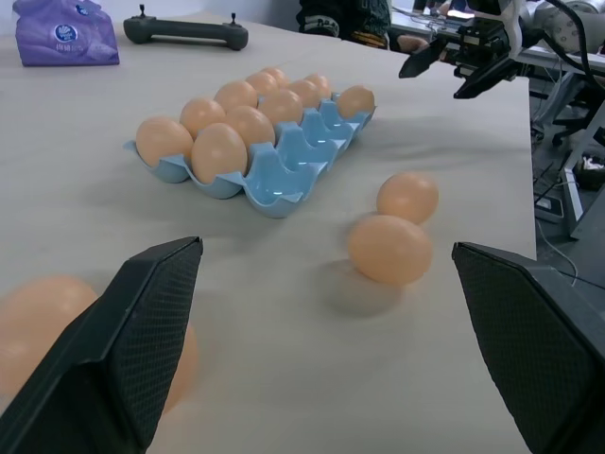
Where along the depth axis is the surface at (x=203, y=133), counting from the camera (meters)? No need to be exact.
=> It's 0.25 m away.
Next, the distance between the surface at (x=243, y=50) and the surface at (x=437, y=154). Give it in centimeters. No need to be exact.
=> 46 cm or so.
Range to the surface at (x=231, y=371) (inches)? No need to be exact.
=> The camera is 6 in from the surface at (x=231, y=371).
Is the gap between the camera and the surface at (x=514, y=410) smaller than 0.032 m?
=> no
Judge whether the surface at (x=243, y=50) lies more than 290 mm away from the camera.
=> yes
